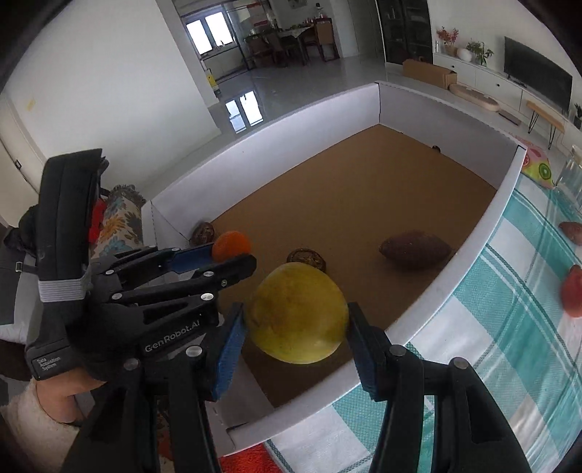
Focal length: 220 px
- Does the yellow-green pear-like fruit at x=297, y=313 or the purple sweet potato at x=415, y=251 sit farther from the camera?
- It's the purple sweet potato.
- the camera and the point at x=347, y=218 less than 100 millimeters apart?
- no
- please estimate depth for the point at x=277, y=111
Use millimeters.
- 1845 millimeters or so.
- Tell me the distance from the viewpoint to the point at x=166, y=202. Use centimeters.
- The point at x=166, y=202 sits about 27.5 centimeters away.
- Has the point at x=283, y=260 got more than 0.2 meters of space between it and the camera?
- yes
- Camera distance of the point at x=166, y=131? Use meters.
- 1.435 meters, roughly.
